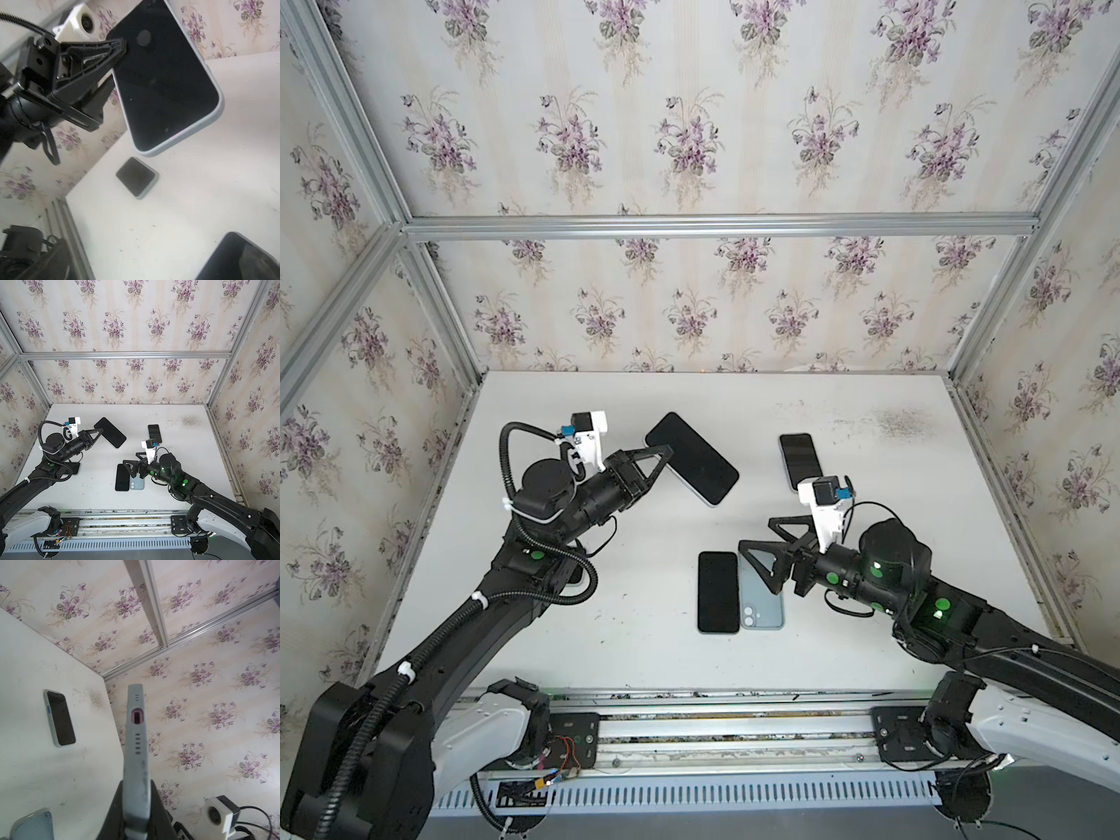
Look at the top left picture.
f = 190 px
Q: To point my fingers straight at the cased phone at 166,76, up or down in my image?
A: up
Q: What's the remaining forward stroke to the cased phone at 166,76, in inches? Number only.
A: 3.9
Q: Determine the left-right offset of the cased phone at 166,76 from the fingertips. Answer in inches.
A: 0.5 right
